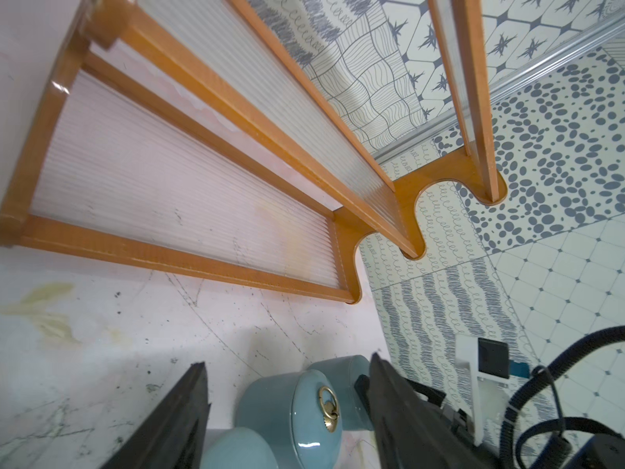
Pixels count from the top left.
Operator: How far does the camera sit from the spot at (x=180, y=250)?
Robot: Estimated at 263 mm.
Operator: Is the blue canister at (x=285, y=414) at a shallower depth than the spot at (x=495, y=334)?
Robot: yes
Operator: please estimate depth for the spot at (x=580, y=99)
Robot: Estimated at 590 mm.
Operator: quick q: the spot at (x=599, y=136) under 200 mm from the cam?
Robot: no
